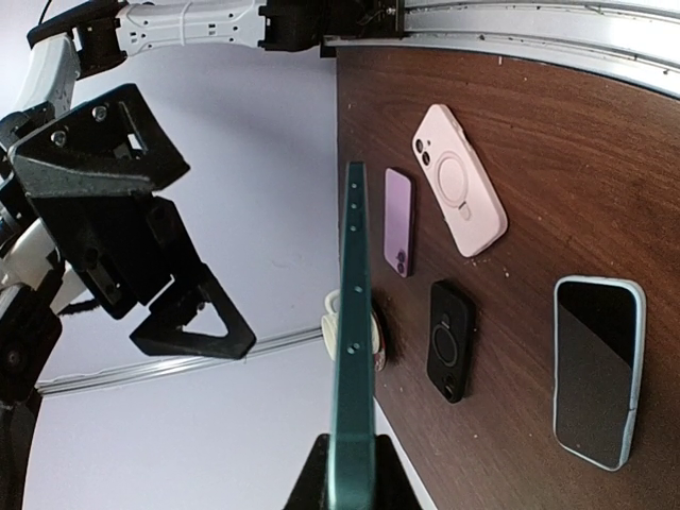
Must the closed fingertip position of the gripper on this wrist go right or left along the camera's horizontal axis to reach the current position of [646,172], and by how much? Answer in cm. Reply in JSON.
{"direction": "right", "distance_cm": 17.8}

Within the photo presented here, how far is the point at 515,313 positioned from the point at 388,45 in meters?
0.36

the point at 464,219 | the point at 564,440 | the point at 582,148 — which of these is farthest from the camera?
the point at 464,219

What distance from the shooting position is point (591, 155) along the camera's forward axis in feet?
0.64

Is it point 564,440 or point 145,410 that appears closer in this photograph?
point 564,440

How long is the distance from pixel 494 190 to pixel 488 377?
0.663 feet

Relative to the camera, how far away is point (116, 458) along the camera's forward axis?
25.57 inches

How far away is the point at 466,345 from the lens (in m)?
0.38

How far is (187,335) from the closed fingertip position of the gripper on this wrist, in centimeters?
11.7

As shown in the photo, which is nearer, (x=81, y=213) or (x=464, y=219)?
(x=81, y=213)

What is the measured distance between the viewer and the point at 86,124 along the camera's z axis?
11.4cm

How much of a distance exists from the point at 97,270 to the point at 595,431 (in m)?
0.35

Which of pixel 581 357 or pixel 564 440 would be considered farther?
pixel 564 440

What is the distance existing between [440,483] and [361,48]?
2.382 feet

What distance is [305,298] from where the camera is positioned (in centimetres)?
94.6

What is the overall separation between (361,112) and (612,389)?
1.639 feet

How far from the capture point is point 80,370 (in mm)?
789

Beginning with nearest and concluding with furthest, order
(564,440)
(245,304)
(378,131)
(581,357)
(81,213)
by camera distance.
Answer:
(81,213)
(581,357)
(564,440)
(378,131)
(245,304)

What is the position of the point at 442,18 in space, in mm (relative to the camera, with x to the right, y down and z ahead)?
(94, -249, 294)

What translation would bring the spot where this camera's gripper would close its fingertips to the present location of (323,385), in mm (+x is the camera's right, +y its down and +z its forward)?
(-68, 250, 779)

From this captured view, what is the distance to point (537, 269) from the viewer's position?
0.27 m

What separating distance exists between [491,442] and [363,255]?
1.268 feet

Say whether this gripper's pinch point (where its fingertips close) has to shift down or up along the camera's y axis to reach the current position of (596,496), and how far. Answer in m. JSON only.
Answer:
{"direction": "down", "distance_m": 0.149}

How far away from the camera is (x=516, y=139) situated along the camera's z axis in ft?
0.85

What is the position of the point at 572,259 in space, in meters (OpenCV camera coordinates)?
(0.166, -0.004, 0.232)

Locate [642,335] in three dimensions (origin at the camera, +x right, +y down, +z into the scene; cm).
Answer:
(18.8, 4.5, 17.4)

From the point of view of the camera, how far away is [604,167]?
0.19 metres
